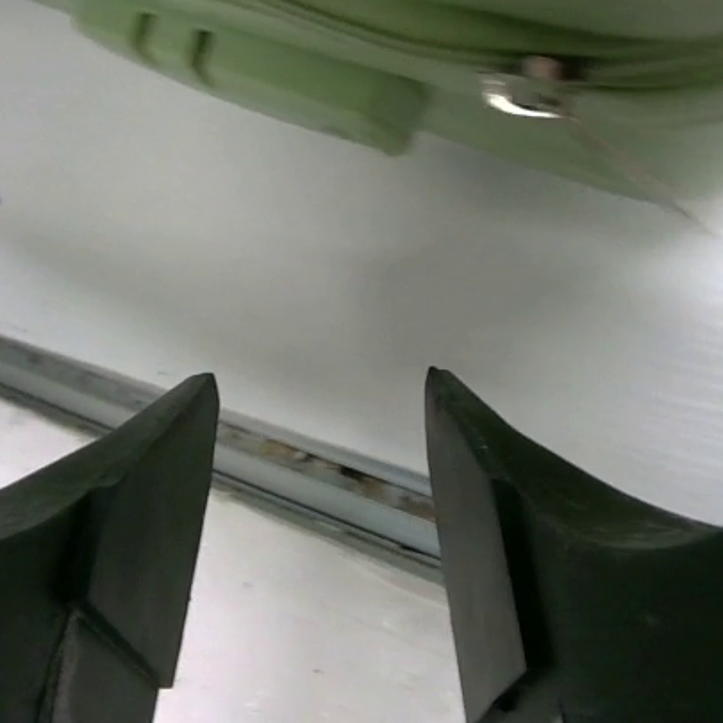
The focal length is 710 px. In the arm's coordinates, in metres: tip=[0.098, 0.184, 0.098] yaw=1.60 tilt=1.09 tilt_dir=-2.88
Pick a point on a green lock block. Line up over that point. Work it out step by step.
Green lock block: at (250, 54)
Going straight down, the gripper lands at: (429, 399)
Offset right in the image ~ -0.003 m
Offset up in the image ~ 0.066 m
Image right, in the arm's axes = (cos(yaw), sin(yaw)) = (cos(1.60), sin(1.60)) = (-0.029, 1.000)
Image up, in the arm's axes = (-sin(yaw), cos(yaw)) = (-1.000, -0.029)
Move = offset right * image right + offset up * image up = -0.003 * (-0.029, 1.000) + 0.066 * (-1.000, -0.029) = (-0.066, -0.005) m
Goal = tip + move = (0.098, 0.184) + (-0.066, -0.005) = (0.032, 0.179) m
Distance to move = sqrt((-0.066)**2 + (-0.005)**2) = 0.066 m
Lined up before moving (within 0.02 m)? 0.066 >= 0.02, so no
